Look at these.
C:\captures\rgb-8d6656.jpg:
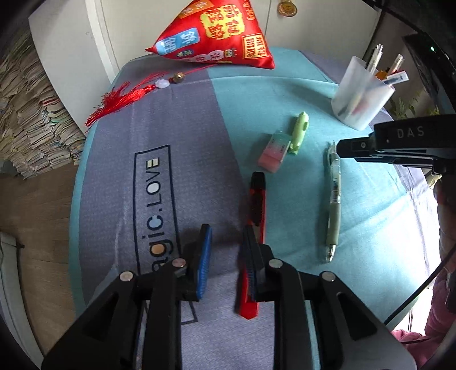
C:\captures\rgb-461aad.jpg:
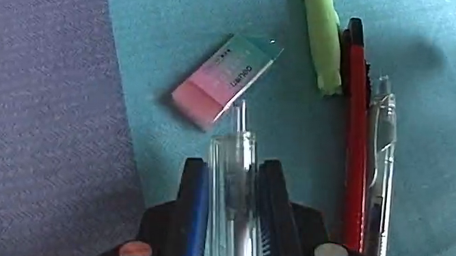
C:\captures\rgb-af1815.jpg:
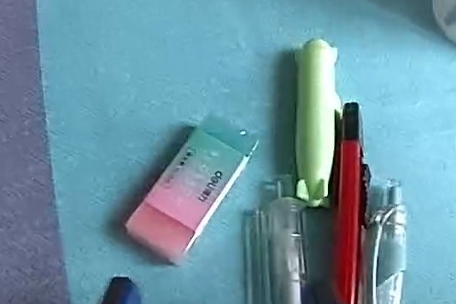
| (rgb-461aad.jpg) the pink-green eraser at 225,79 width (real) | 2.1 cm |
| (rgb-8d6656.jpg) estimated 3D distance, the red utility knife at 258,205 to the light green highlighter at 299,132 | 9.7 cm |
